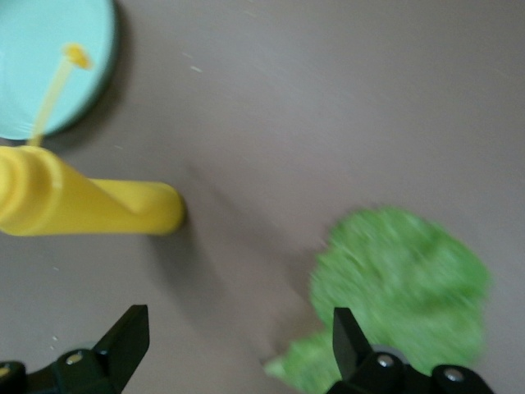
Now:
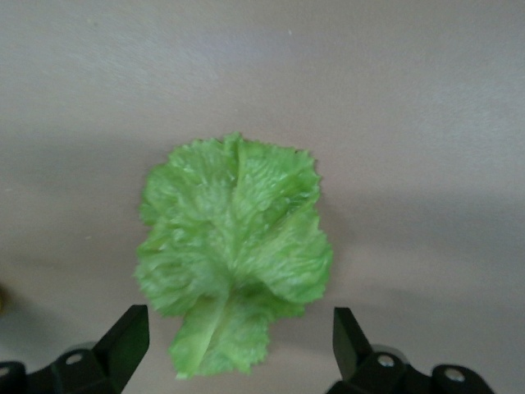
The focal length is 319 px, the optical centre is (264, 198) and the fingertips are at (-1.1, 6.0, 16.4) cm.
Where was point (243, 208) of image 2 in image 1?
[420, 282]
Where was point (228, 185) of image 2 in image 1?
[411, 257]
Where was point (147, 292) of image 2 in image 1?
[312, 291]
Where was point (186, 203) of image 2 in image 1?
[375, 250]
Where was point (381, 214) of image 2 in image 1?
out of view
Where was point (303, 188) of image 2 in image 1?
[467, 295]
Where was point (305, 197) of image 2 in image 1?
[464, 302]
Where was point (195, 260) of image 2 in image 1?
[353, 291]
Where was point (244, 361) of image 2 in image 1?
out of view
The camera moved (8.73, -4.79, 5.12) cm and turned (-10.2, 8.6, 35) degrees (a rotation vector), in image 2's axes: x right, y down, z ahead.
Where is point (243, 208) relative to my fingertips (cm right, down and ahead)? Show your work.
Match in image 1: (420, 282)
Lens distortion: small
With the camera's turn undone = (420, 282) rotated by (10.2, -8.6, -35) degrees = (368, 140)
Parallax in x = 368 - 243 = 125 px
Pixels from centre = 368 - 264 = 104 px
Depth = (focal length × move right - pixels from centre × move ahead) / parallax = (319 × 8.73 - 104 × 5.12) / 125 = (2784.87 - 532.48) / 125 = 2252.39 / 125 = 18.0 cm
Right of the camera = (x - centre x) × depth / focal length = (243 - 264) × 18.0 / 319 = -1.2 cm
Down from the camera = (y - centre y) × depth / focal length = (208 - 198) × 18.0 / 319 = 0.6 cm
From the fingertips = (right, down, depth) - fingertips = (-1.2, 0.6, 18.0) - (-1.1, 6.0, 16.4) = (-0.1, -5.4, 1.6) cm
Between the fingers? no
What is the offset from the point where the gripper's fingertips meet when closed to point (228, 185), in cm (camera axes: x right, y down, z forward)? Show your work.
Match in image 1: (411, 257)
Lens distortion: small
With the camera's turn undone = (411, 257) rotated by (10.2, -8.6, -35) degrees = (350, 125)
Parallax in x = 350 - 228 = 122 px
Pixels from centre = 350 - 264 = 86 px
Depth = (focal length × move right - pixels from centre × move ahead) / parallax = (319 × 8.73 - 86 × 5.12) / 122 = (2784.87 - 440.32) / 122 = 2344.55 / 122 = 19.2 cm
Right of the camera = (x - centre x) × depth / focal length = (228 - 264) × 19.2 / 319 = -2.2 cm
Down from the camera = (y - centre y) × depth / focal length = (185 - 198) × 19.2 / 319 = -0.8 cm
From the fingertips = (right, down, depth) - fingertips = (-2.2, -0.8, 19.2) - (-1.1, 6.0, 16.4) = (-1.1, -6.8, 2.8) cm
Between the fingers? no
